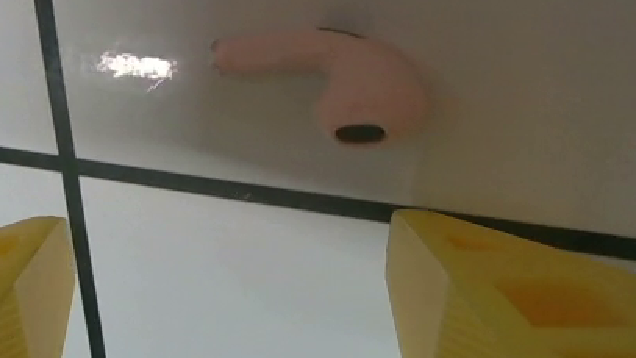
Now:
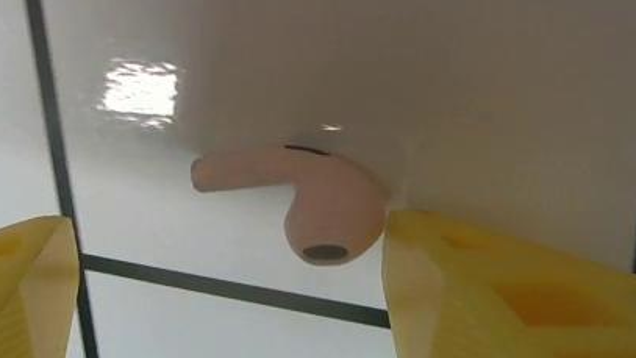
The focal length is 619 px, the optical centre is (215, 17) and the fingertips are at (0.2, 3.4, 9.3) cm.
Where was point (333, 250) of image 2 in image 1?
[369, 131]
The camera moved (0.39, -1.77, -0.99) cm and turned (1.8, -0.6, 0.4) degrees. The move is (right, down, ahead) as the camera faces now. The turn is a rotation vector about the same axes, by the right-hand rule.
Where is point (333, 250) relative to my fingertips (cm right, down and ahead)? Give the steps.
In image 1: (369, 131)
Lens distortion: small
With the camera's turn undone = (369, 131) rotated by (-1.8, 0.6, -0.4) degrees = (378, 150)
Disparity in y = 150 - 250 = -100 px
Pixels from centre = 150 - 17 = 133 px
Depth = (focal length · move down - pixels from centre · move ahead) / disparity = (619 · (-1.77) - 133 · (-0.99)) / (-100) = (-1095.63 - (-131.67)) / (-100) = -963.96 / (-100) = 9.6 cm
Right of the camera = (x - centre x) · depth / focal length = (333 - 215) · 9.6 / 619 = 1.8 cm
Down from the camera = (y - centre y) · depth / focal length = (250 - 17) · 9.6 / 619 = 3.6 cm
Offset = (right, down, depth) - fingertips = (1.8, 3.6, 9.6) - (0.2, 3.4, 9.3) = (1.6, 0.2, 0.3) cm
Is that point where the fingertips would close? yes
